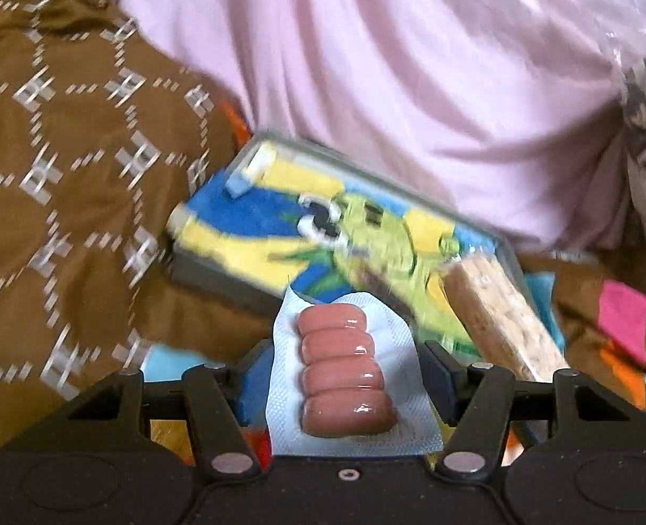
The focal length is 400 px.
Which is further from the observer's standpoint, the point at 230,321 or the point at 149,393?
the point at 230,321

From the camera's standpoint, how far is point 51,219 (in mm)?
218

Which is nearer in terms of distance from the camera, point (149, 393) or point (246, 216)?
point (149, 393)

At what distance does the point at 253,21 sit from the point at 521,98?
1.210ft

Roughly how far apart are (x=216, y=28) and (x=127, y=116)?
0.698 feet

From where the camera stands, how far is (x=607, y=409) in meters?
0.066

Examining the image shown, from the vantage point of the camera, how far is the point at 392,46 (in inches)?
16.83

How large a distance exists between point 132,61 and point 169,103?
0.183 feet

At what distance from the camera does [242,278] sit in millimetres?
270

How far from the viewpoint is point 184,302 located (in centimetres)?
28.9

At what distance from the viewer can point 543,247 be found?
20.64 inches

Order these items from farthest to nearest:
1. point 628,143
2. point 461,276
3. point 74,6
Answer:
1. point 628,143
2. point 74,6
3. point 461,276

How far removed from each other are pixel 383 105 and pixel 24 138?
379 millimetres

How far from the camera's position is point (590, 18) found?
0.403 meters

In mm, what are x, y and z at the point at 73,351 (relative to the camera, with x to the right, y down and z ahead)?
(-140, 49, 186)

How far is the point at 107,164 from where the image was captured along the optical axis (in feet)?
0.773

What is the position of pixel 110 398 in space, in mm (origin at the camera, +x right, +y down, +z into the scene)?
(-52, 33, 83)

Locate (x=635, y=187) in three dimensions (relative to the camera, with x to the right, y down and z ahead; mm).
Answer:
(456, -110, 441)

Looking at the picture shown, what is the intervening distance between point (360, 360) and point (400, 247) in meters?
0.306

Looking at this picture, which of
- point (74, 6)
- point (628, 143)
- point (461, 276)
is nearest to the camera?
point (461, 276)

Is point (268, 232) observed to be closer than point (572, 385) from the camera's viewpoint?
No

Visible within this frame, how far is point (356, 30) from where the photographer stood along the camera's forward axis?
0.419 metres

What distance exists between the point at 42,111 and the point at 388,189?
0.388 metres
